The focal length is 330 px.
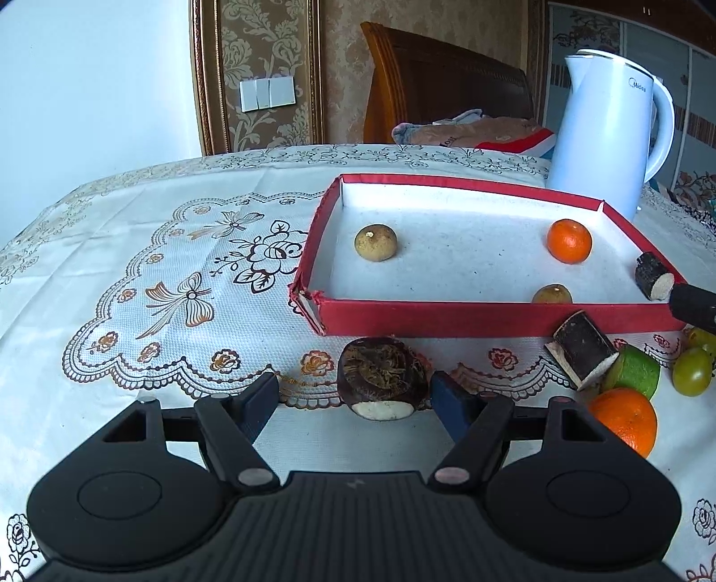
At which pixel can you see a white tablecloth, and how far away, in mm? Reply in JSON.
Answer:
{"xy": [134, 278], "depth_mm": 243}

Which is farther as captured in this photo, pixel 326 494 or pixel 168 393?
pixel 168 393

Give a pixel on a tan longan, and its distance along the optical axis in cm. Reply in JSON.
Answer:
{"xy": [375, 242], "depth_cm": 23.7}

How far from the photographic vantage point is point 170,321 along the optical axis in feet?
0.662

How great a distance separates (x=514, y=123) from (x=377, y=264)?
1680 millimetres

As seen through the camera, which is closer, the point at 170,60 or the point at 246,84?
the point at 170,60

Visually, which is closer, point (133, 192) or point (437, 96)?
point (133, 192)

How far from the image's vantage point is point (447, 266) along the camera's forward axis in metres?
0.250

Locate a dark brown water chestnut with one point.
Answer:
[381, 378]

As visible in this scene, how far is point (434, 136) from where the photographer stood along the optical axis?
1002mm

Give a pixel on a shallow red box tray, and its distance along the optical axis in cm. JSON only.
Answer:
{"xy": [470, 320], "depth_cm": 17.6}

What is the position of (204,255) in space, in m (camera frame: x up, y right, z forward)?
(0.036, -0.128, 0.265)

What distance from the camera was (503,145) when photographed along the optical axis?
3.518 feet

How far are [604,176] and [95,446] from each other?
50.6 cm

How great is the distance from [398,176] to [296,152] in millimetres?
291

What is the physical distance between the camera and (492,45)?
1.538m

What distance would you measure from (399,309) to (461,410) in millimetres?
74

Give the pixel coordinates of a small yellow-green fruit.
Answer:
[692,377]

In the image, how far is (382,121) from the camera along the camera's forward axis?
42.78 inches

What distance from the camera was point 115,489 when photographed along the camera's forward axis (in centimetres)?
4.5

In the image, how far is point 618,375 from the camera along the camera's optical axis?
13.5 cm

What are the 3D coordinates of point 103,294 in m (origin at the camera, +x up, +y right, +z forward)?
(0.003, -0.210, 0.224)
